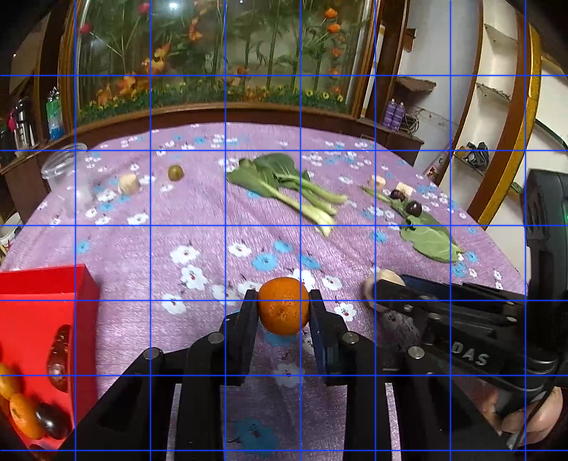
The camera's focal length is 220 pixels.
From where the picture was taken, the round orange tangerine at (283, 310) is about 102 millimeters away.
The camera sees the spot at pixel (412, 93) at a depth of 1208 millimeters.
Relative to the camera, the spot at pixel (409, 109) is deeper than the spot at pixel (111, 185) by 1028 millimeters.
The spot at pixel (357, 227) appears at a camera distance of 253 millimeters.
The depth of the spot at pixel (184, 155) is 352 millimeters.
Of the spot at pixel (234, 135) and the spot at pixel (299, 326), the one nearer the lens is the spot at pixel (299, 326).
